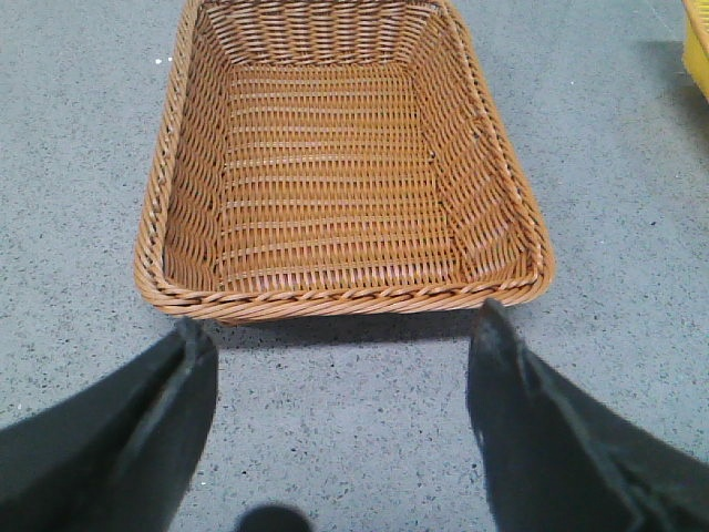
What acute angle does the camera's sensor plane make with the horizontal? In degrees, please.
37°
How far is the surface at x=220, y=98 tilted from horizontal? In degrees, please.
62°
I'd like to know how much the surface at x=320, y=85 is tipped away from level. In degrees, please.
1°
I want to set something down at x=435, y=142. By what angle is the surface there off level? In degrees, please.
60°
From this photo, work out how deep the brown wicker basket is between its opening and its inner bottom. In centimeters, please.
5.5 centimeters
